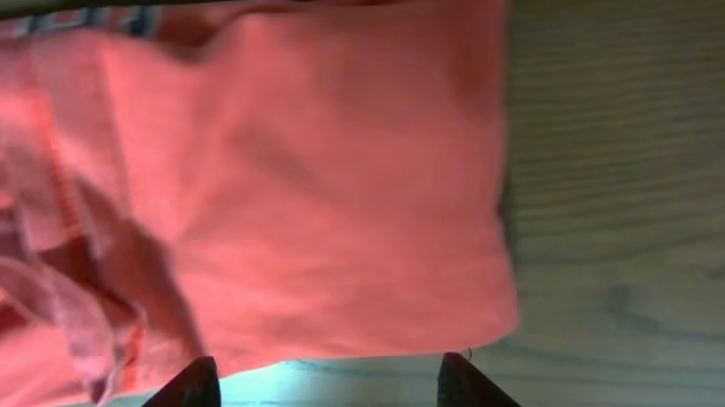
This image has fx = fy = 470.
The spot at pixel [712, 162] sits 228mm from the camera.
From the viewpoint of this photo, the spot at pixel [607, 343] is 263mm away.
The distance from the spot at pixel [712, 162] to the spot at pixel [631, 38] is 74mm.
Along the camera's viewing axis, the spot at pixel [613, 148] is 220mm out.
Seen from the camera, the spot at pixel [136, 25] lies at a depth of 163mm.
